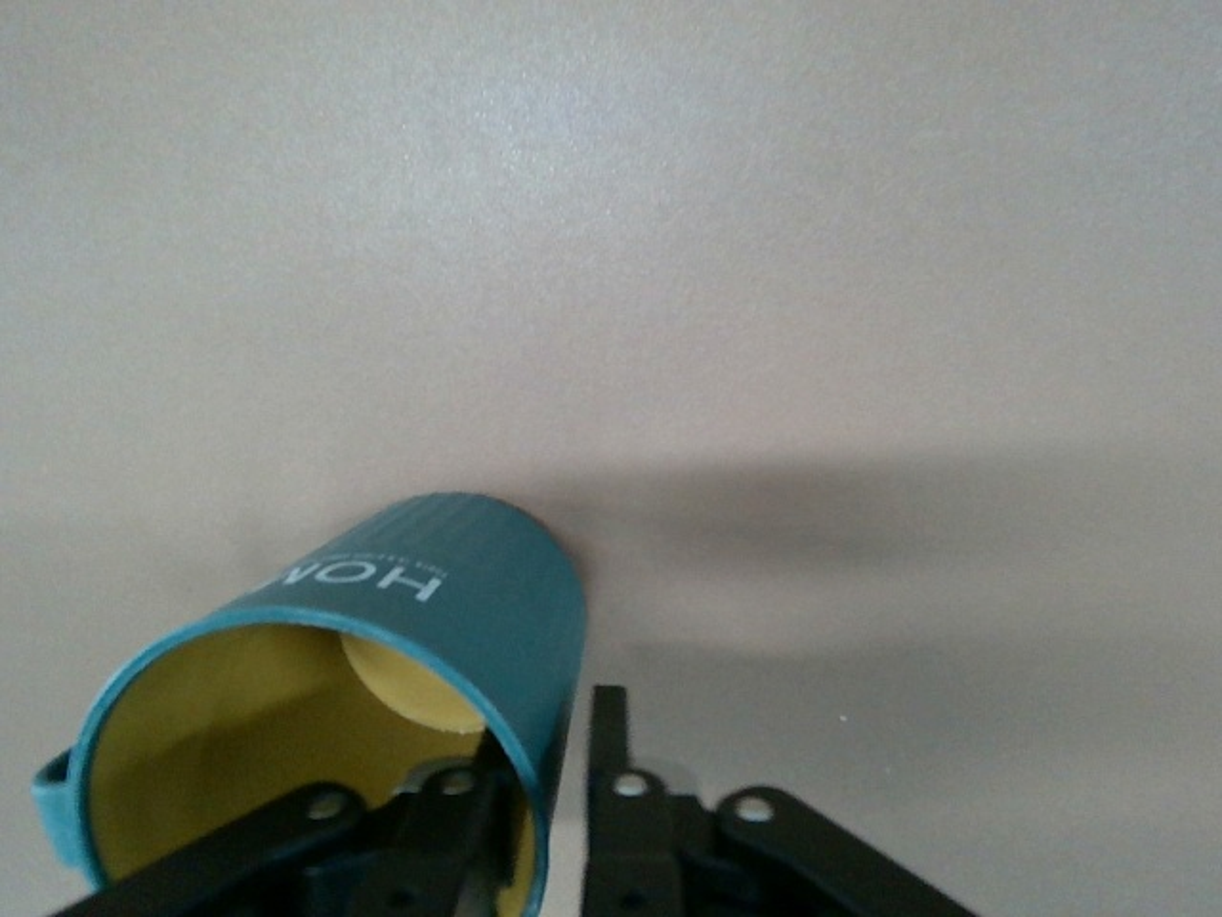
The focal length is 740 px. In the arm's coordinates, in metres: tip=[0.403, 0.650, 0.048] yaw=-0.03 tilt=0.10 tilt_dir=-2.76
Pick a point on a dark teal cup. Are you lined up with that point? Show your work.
Dark teal cup: at (440, 612)
Spot straight below the gripper: (567, 730)
Gap right in the image ≈ -0.018 m
Gap up in the image ≈ 0.037 m
Image right, in the arm's axes = (cos(yaw), sin(yaw)) = (cos(-0.03), sin(-0.03)) = (1.000, -0.030)
Image up, in the arm's axes = (-sin(yaw), cos(yaw)) = (0.030, 1.000)
Move = gap right × image right + gap up × image up = -0.018 × (1.000, -0.030) + 0.037 × (0.030, 1.000) = (-0.017, 0.038) m
Goal = tip + move = (0.403, 0.650) + (-0.017, 0.038) = (0.386, 0.688) m
Distance to move = √((-0.017)² + 0.038²) = 0.042 m
Lined up (within 0.02 m)? 0.042 ≥ 0.02, so no
